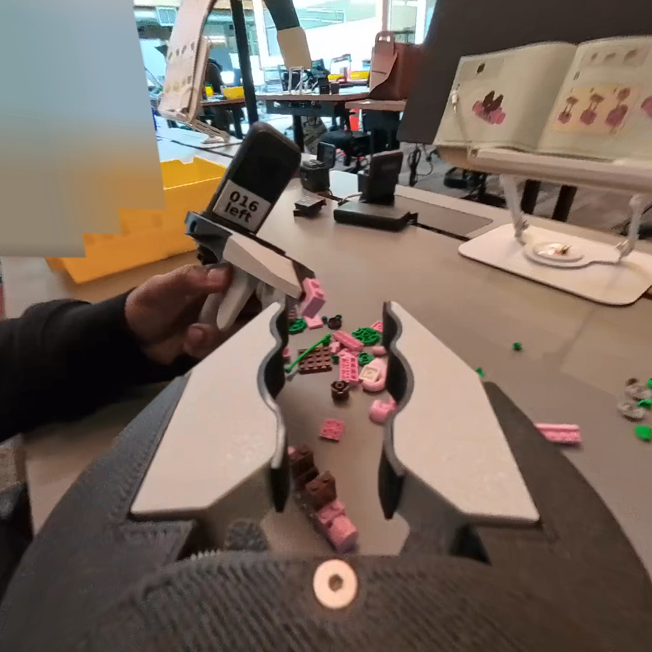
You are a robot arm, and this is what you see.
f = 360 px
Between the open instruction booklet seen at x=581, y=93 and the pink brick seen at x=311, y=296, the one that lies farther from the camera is the open instruction booklet.
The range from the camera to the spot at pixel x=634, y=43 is 32.8 cm.
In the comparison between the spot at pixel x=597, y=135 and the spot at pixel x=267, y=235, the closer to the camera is the spot at pixel x=597, y=135.
